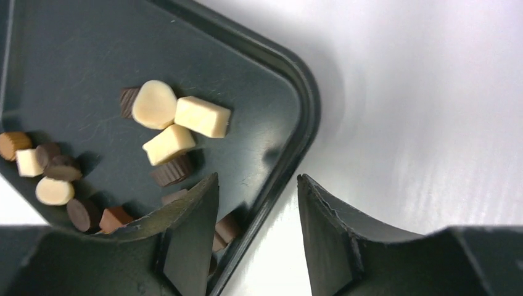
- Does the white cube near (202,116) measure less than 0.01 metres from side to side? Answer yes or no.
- no
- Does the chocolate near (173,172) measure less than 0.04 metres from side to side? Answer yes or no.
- yes
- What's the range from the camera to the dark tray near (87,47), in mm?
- Roughly 234 millimetres.
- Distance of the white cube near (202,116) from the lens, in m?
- Estimated at 0.178 metres.
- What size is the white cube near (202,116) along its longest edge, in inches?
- Best guess, 1.4 inches.
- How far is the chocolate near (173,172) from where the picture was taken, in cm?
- Roughly 19.0 centimetres.
